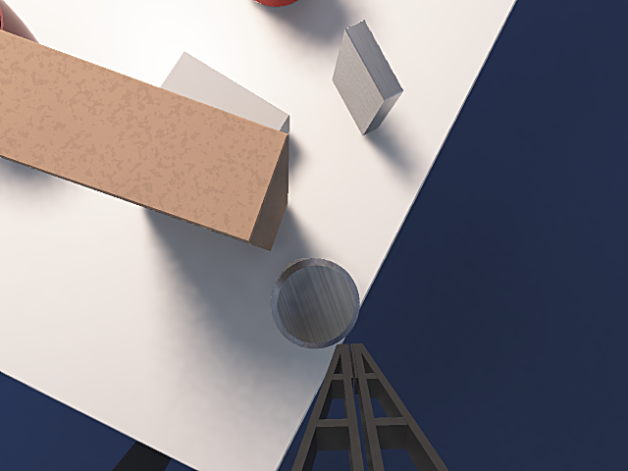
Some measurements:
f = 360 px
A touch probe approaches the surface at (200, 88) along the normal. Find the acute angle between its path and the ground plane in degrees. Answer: 90
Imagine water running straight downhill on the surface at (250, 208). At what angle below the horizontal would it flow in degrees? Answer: 0
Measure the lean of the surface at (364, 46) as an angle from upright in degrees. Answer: 90
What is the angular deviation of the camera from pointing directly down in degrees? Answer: 5
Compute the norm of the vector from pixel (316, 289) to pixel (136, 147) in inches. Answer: 4.6
